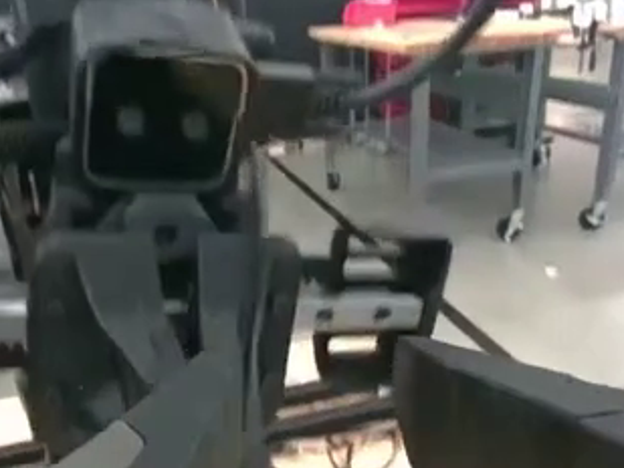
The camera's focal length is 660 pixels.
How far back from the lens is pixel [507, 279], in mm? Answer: 2940 millimetres
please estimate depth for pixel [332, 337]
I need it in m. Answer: 0.219 metres
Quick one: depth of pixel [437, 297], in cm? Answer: 21.5 centimetres
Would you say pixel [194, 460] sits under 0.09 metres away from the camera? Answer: Yes
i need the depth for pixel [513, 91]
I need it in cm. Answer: 355.6 centimetres
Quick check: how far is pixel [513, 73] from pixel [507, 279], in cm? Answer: 123.3 centimetres
